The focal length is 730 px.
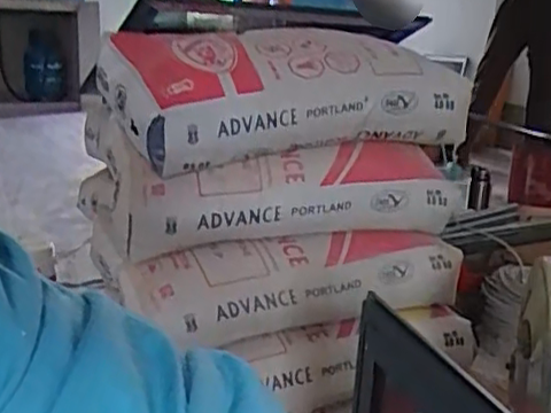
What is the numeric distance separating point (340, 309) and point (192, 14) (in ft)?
1.817

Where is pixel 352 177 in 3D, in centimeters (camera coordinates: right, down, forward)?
(12.8, -4.9, 120.6)

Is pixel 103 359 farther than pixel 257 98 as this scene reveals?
No

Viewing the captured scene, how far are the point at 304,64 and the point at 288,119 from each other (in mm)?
103

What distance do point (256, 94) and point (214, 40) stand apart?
0.148 metres

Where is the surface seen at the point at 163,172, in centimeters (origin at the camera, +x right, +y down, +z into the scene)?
(-16.1, -4.9, 105.4)

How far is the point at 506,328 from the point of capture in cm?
175.3

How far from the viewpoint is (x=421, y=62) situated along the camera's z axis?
3.874 feet

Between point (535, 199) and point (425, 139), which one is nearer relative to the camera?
point (425, 139)

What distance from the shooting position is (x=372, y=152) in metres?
1.192

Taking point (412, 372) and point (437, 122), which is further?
point (437, 122)

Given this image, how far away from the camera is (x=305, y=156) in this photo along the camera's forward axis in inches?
44.17

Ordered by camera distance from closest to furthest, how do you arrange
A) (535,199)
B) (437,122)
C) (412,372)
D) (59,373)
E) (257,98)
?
(59,373) → (412,372) → (257,98) → (437,122) → (535,199)

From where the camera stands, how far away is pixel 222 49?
113.3cm

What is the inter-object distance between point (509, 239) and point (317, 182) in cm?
125.6

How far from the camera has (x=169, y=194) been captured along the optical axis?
1.066 metres

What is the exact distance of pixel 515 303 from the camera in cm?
174.3

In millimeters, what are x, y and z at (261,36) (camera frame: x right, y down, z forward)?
(-23, -280, 1199)

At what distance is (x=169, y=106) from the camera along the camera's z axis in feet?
3.419

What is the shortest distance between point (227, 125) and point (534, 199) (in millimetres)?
2060

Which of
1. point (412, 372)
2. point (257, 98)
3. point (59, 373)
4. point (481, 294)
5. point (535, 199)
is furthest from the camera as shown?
point (535, 199)

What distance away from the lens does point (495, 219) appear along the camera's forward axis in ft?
7.650

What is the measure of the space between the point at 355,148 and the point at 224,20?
0.318 metres
